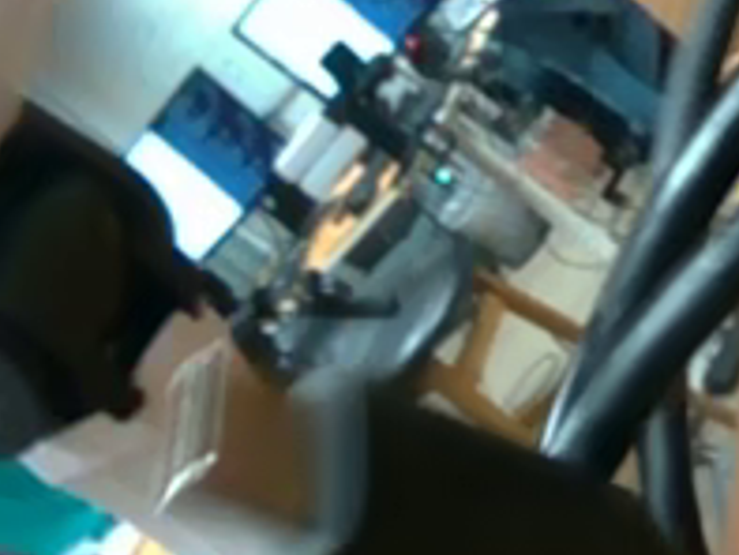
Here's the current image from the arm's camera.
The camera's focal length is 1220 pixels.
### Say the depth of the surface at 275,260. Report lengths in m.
Around 2.48 metres.

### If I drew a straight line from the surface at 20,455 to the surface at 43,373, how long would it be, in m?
Around 0.03 metres.

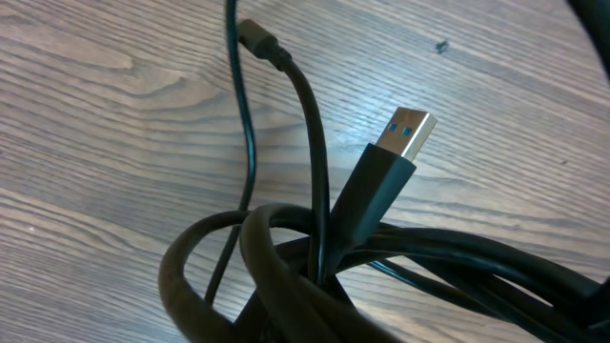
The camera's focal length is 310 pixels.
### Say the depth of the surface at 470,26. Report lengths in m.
Around 0.23 metres.

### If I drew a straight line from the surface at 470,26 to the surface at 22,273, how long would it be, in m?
Around 0.39 metres.

